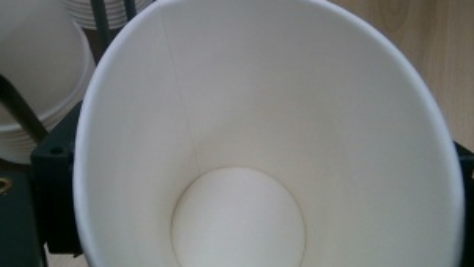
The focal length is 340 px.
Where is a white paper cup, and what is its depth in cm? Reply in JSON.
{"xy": [266, 149], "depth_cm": 12.1}
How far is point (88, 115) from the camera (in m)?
0.067
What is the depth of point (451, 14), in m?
0.295
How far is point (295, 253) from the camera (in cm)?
11.6
